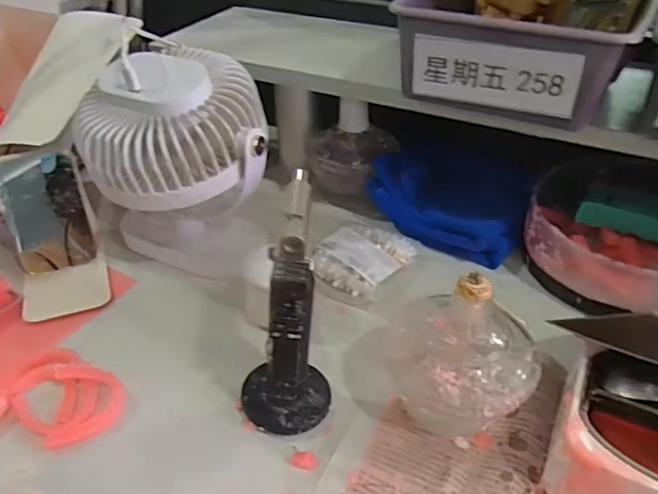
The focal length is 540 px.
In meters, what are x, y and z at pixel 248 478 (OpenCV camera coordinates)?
(-0.051, 0.144, 0.321)

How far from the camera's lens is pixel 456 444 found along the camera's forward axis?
33.7 cm

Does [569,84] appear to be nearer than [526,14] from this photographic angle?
Yes

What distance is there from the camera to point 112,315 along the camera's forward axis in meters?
0.438

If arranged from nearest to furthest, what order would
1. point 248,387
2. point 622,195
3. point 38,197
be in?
point 248,387 → point 38,197 → point 622,195

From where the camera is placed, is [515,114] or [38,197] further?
[38,197]

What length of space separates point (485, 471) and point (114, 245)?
38.2cm

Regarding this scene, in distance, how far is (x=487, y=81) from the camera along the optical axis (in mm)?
393

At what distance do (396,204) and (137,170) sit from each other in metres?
0.232

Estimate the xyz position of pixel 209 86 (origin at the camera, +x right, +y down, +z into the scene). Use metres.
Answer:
(-0.091, -0.120, 0.412)

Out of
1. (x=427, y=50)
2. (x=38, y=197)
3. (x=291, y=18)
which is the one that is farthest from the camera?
(x=291, y=18)

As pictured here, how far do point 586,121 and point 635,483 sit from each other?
235mm

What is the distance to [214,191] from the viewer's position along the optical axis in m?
0.412

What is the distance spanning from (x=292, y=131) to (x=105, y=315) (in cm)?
28.4

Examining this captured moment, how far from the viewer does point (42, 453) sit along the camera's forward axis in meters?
0.326

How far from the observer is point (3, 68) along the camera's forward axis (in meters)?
0.583

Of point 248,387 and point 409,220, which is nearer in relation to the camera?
point 248,387

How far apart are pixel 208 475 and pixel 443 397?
15.3cm

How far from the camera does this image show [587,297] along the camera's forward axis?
433 mm

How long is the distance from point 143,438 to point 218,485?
61 millimetres

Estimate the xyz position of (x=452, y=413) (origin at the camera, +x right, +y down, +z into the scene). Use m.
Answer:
(0.070, 0.095, 0.302)

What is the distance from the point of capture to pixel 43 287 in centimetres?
45.1

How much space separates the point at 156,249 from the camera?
0.513 m
